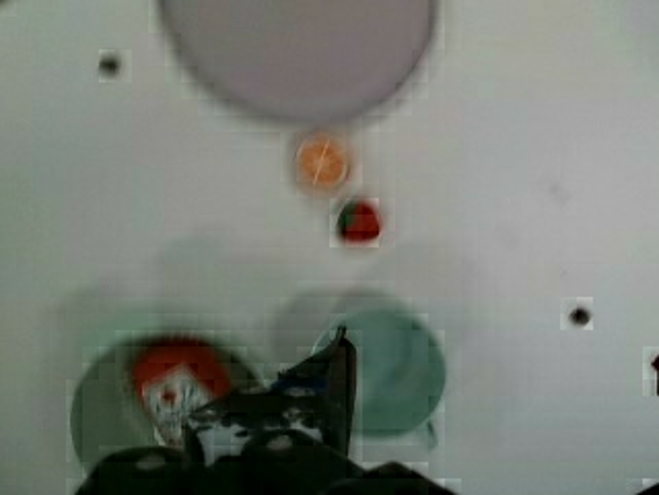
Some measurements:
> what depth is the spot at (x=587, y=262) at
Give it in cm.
56.4 centimetres
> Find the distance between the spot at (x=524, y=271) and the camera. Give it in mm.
570 millimetres
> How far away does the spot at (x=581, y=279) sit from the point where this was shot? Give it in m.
0.563 metres
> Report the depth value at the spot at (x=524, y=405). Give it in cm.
56.0 centimetres
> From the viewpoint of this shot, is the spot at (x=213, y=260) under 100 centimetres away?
yep
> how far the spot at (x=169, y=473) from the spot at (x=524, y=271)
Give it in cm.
51.6 centimetres
